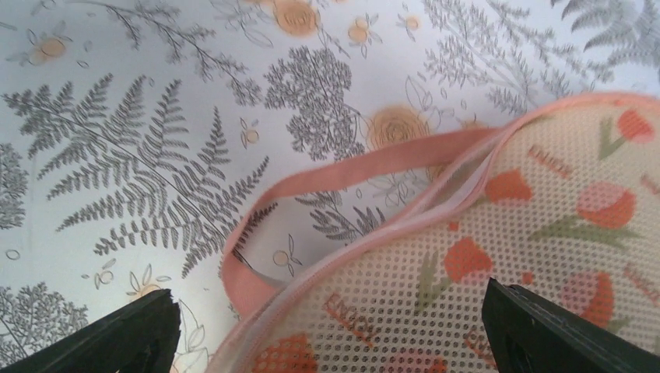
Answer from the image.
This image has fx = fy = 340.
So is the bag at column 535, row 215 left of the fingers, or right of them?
Right.
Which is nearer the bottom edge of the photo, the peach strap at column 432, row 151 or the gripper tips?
The gripper tips.
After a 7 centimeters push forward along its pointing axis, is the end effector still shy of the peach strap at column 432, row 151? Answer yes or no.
Yes.
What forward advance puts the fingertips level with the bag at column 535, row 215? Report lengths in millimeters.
60 millimeters.
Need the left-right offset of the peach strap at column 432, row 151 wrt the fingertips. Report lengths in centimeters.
5.9 centimeters right.
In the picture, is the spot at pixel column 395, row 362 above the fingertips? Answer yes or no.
No.
